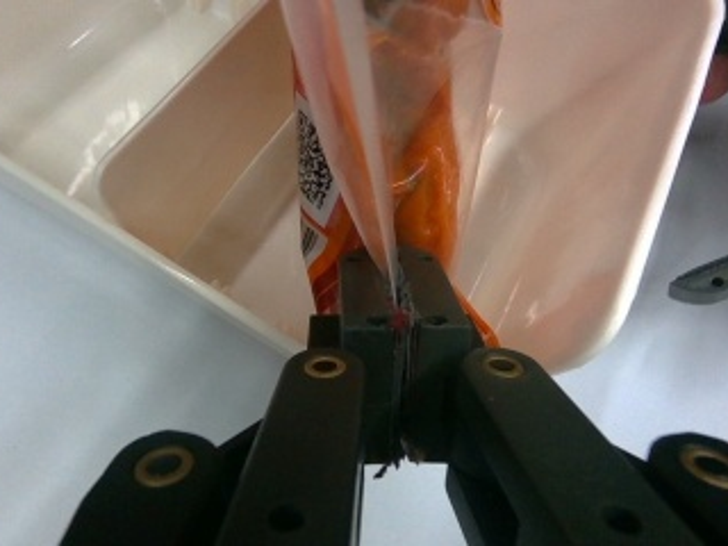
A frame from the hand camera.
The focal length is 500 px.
How far back is pixel column 499, row 130 relative to pixel column 331, row 210, as seen by the camera in millimetres? Number only.
109

How far away from the viewer does pixel column 428, row 237 sit in millimetres? Number only.
114

Which is further into the scene, pixel column 328, row 121 or pixel column 278, row 39?
pixel column 278, row 39

Pixel column 76, row 305 and pixel column 349, row 139: which of them is farther from the lens?
pixel column 76, row 305

Distance between pixel column 428, row 237 and pixel column 331, row 210 please
(in millimetres) Number only.
24

